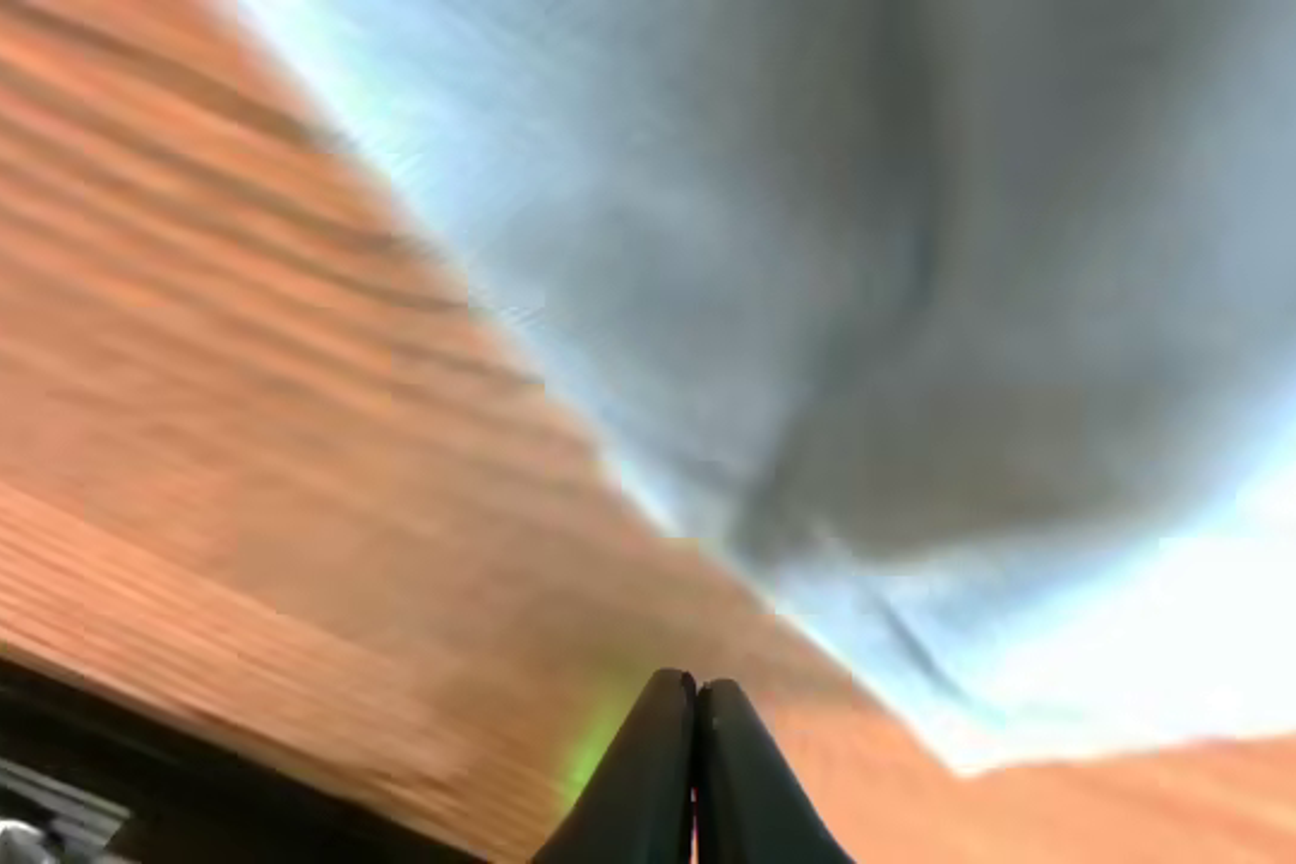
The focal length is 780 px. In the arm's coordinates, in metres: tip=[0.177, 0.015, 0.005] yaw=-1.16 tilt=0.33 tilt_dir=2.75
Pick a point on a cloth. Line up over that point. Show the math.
Cloth: pixel (973, 277)
Going straight down, the gripper lands at: (726, 592)
Gap right in the picture ~ 0.022 m
Gap up in the picture ~ 0.053 m
Picture right, in the arm's axes = (cos(yaw), sin(yaw)) = (cos(-1.16), sin(-1.16)) = (0.399, -0.917)
Picture up, in the arm's axes = (-sin(yaw), cos(yaw)) = (0.917, 0.399)
Move = gap right * picture right + gap up * picture up = 0.022 * (0.399, -0.917) + 0.053 * (0.917, 0.399) = (0.057, 0.001) m
Target = tip + move = (0.177, 0.015) + (0.057, 0.001) = (0.234, 0.016) m
Distance to move = sqrt(0.057**2 + 0.001**2) = 0.057 m
Lined up before moving (within 0.02 m)? 0.057 >= 0.02, so no
